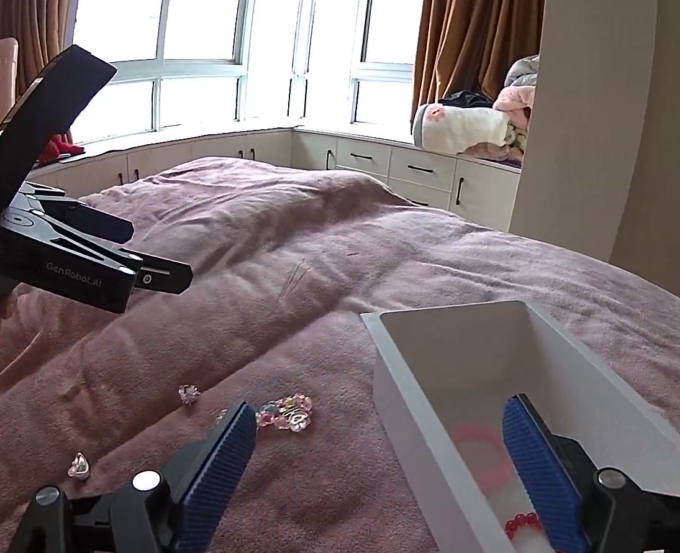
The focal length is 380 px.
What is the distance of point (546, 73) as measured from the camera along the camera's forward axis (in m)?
0.976

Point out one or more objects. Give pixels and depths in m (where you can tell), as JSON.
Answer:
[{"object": "white box", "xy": [413, 408], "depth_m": 0.221}, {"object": "pink bracelet", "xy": [475, 455]}]

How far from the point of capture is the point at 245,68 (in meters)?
2.406

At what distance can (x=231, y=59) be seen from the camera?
2.331 meters

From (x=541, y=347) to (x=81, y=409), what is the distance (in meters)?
0.452

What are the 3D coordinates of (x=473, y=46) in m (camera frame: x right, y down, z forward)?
(0.690, -1.281, 1.726)

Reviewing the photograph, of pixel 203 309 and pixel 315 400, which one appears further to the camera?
pixel 203 309

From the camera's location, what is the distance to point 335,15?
241.1 cm

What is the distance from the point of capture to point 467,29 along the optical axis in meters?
1.710

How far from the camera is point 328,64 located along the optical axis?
102.73 inches

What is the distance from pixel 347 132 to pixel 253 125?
58.7 cm

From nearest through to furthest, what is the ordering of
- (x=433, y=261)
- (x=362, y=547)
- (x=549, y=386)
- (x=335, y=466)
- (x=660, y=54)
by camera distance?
(x=362, y=547), (x=335, y=466), (x=549, y=386), (x=433, y=261), (x=660, y=54)

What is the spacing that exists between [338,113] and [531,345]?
106.32 inches

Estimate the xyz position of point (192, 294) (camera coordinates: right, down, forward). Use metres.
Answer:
(-0.191, 0.021, 0.467)

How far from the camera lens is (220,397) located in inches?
13.31

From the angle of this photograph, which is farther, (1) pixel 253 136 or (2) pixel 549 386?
(1) pixel 253 136

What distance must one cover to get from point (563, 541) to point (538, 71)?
1326 millimetres

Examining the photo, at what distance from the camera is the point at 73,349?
364mm
